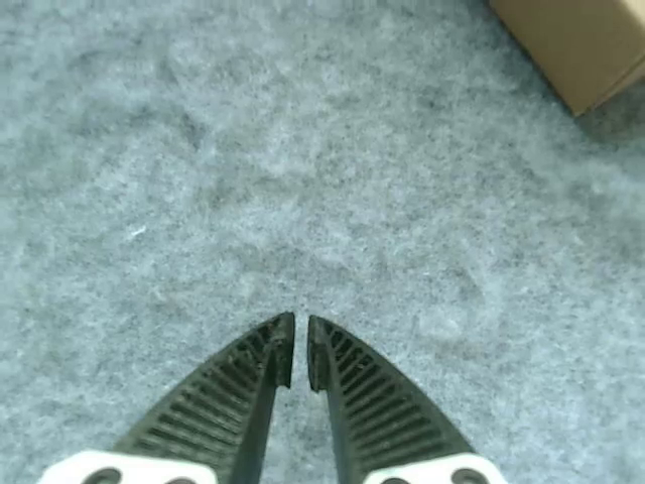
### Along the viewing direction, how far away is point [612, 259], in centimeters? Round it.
around 14 cm

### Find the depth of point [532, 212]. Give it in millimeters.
around 143 mm

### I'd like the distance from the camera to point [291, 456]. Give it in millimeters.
around 135 mm

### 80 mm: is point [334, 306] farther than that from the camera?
yes

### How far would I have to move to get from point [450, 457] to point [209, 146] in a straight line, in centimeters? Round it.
around 12 cm

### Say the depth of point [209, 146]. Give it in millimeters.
around 150 mm

